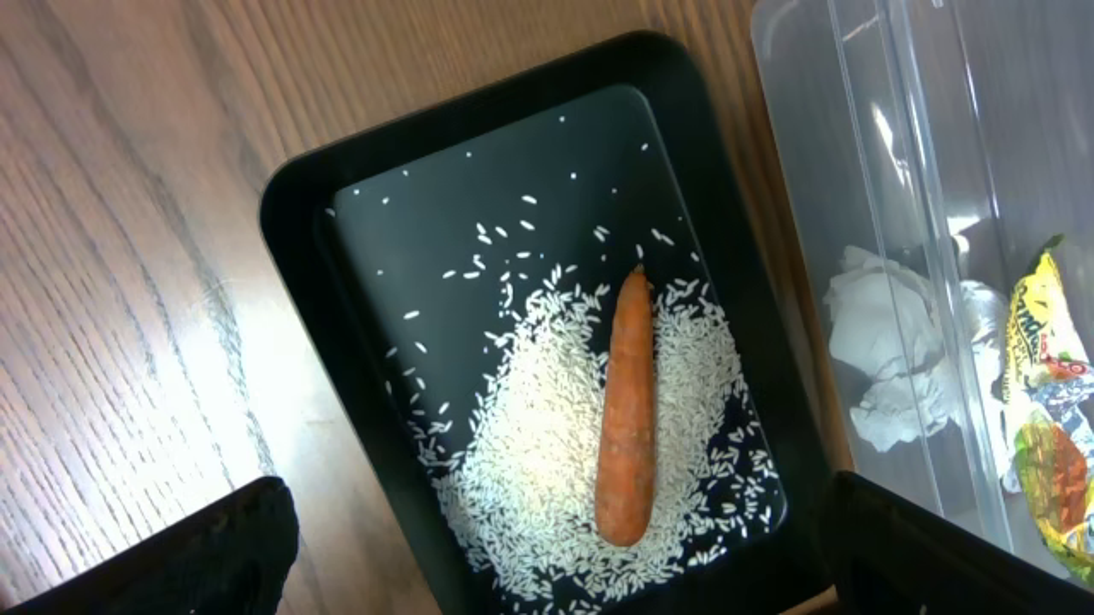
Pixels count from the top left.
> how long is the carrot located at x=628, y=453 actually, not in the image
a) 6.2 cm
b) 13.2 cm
b)
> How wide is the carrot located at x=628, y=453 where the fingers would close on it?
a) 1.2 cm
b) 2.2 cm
b)
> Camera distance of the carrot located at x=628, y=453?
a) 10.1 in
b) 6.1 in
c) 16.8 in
a)
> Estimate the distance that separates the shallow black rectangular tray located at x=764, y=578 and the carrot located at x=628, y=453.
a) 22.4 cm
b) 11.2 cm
b)
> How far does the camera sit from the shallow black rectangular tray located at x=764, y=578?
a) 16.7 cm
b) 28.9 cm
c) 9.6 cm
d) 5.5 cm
b)
